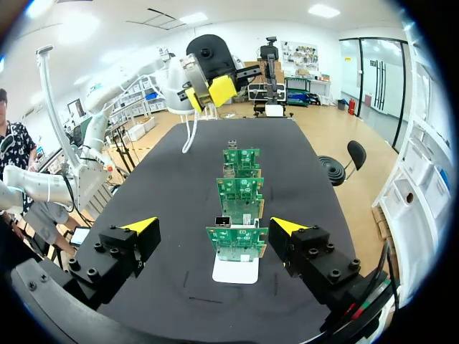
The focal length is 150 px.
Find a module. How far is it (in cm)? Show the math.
Location: (242, 203)
Edges: (221, 202), (263, 200)
Size in the image = sqrt((263 - 221)^2 + (202 - 200)^2) = 42 px
Real size: about 6.8 cm
Depth = focal length * real size / size in the image = 150 * 6.8 / 42 = 24.3 cm
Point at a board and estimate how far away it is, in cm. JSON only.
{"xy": [234, 244], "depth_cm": 17.0}
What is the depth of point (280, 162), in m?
0.454
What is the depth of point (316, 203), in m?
0.306
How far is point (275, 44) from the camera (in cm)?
273.0
